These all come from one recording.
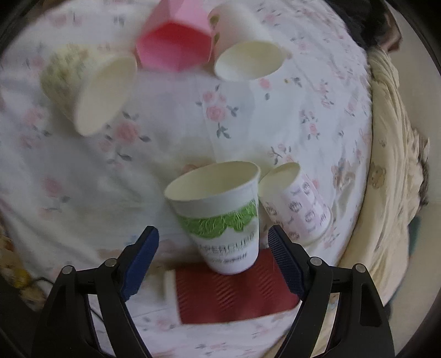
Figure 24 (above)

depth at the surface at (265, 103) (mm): 178
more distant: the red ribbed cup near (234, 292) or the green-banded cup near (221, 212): red ribbed cup
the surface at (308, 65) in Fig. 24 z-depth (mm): 196
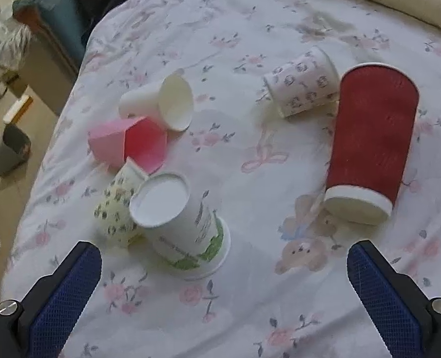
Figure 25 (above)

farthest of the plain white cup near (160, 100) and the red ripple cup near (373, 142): plain white cup
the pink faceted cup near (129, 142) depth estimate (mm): 311
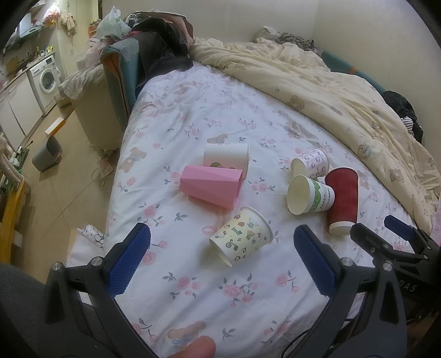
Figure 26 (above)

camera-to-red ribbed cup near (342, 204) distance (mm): 270
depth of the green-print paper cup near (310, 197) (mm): 258
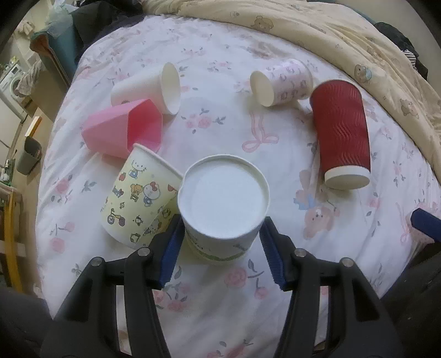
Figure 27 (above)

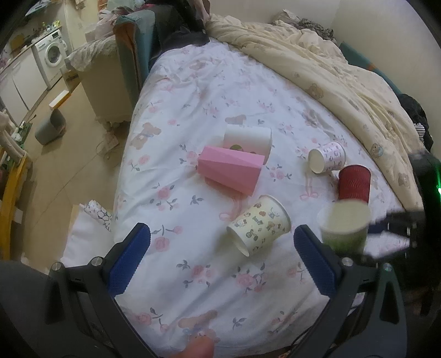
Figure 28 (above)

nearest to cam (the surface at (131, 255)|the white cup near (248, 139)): surface at (131, 255)
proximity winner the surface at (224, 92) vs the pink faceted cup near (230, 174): pink faceted cup near (230, 174)
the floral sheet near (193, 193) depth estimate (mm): 267
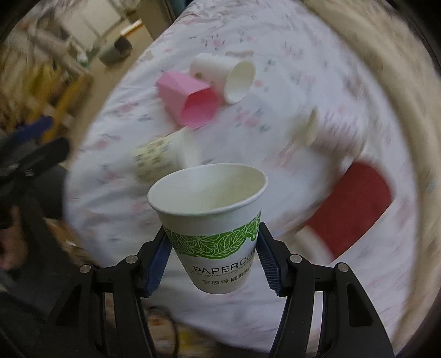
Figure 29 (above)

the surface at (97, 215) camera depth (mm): 223
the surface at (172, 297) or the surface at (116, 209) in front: surface at (172, 297)
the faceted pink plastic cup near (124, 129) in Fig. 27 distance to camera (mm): 131
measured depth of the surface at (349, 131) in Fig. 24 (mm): 245
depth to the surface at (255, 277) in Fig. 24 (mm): 138
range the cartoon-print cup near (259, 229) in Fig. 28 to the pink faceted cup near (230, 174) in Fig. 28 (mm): 91
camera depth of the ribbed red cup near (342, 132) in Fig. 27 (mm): 153
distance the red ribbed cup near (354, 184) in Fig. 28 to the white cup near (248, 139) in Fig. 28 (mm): 245
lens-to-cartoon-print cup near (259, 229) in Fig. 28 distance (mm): 203
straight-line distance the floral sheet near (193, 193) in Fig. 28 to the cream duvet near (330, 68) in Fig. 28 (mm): 874
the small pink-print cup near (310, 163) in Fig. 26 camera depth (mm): 316
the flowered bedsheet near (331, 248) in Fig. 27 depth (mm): 140
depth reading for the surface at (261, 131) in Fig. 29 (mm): 227
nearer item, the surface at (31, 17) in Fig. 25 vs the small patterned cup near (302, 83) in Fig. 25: small patterned cup near (302, 83) in Fig. 25
